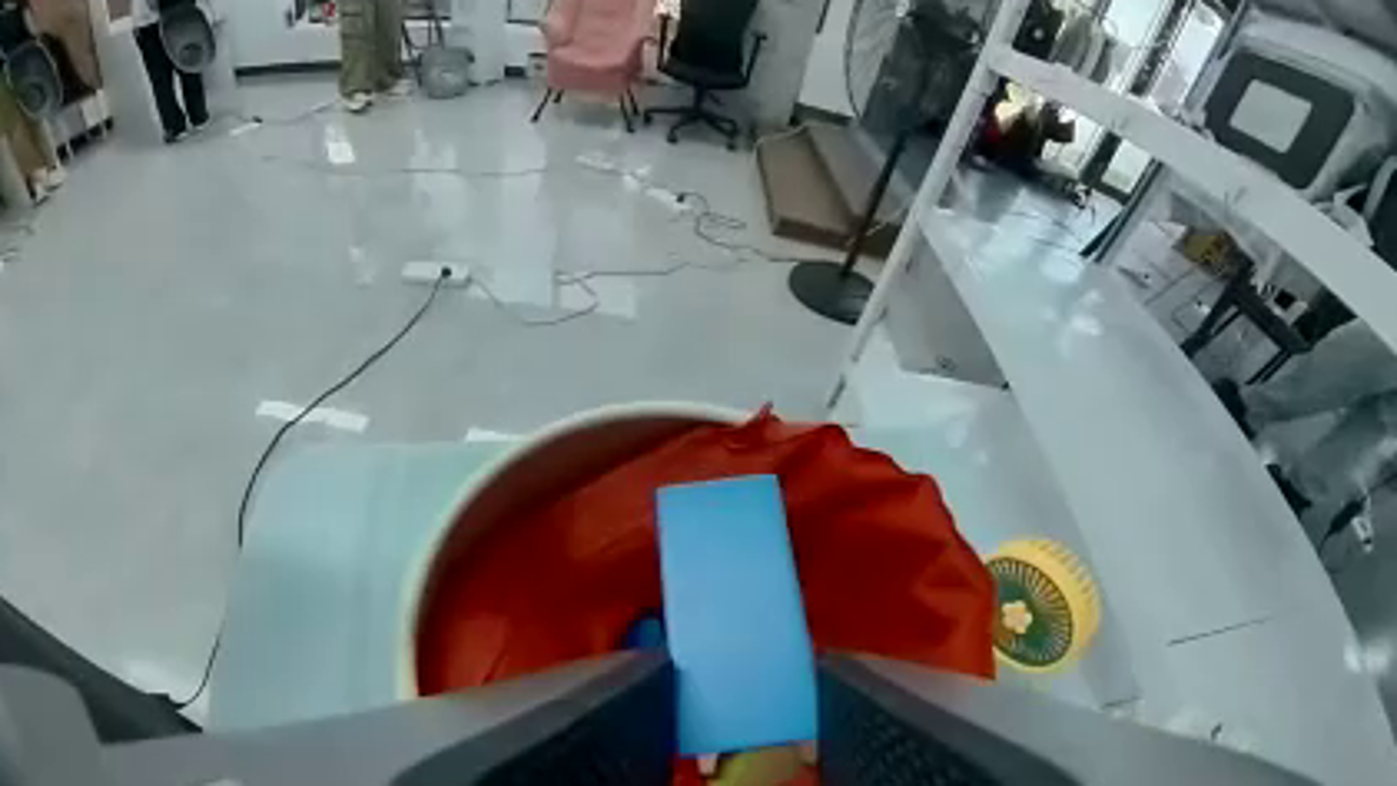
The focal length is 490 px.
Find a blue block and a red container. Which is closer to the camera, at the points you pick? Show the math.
Blue block: at (735, 601), depth ~ 11.2 cm
Red container: at (529, 568), depth ~ 17.2 cm
Depths: 11.2 < 17.2
Closer to the camera: blue block
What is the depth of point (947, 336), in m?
1.971
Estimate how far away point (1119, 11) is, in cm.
310.2
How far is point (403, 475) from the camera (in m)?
0.326
